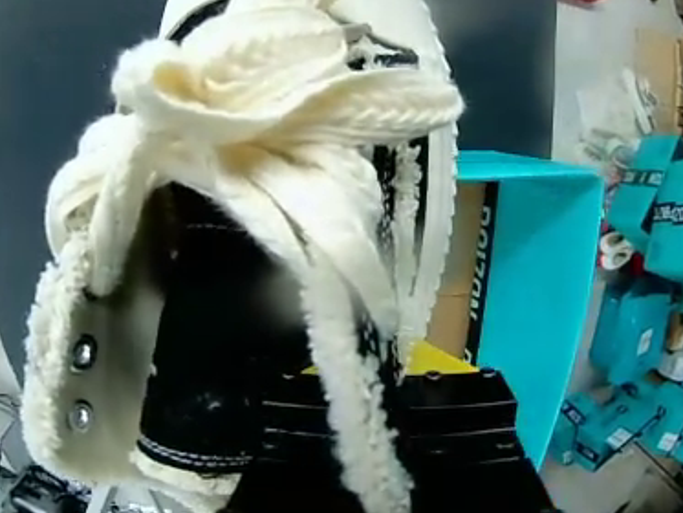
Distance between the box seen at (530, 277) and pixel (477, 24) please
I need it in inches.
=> Around 9.5 in.
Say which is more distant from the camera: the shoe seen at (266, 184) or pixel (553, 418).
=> Pixel (553, 418).
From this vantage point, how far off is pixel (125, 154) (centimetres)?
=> Around 6.7 cm.
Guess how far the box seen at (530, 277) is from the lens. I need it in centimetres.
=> Around 28.2 cm.
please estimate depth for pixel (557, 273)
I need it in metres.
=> Around 0.248 m.
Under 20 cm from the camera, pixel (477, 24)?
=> No.
